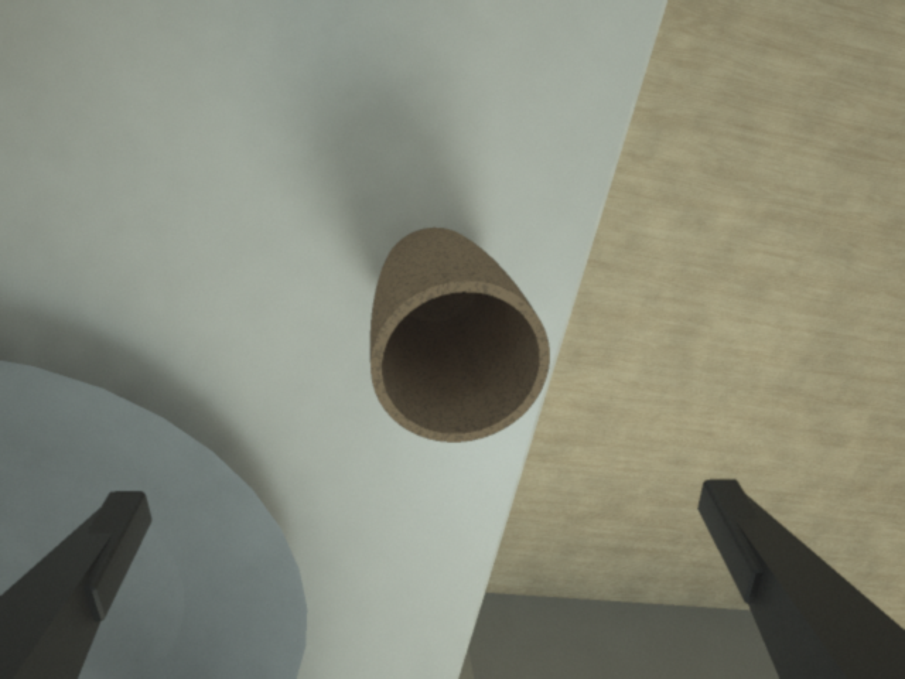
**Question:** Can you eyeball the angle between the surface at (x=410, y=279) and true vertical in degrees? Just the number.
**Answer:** 2

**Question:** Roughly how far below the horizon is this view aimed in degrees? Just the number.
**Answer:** 63

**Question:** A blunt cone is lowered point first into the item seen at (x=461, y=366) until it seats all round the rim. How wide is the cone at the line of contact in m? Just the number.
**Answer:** 0.04

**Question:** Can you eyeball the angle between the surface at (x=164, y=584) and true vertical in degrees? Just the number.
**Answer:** 90

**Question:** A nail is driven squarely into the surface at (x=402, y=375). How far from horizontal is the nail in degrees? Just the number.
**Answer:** 3

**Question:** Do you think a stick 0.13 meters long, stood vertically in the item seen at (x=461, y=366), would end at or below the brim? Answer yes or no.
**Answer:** no

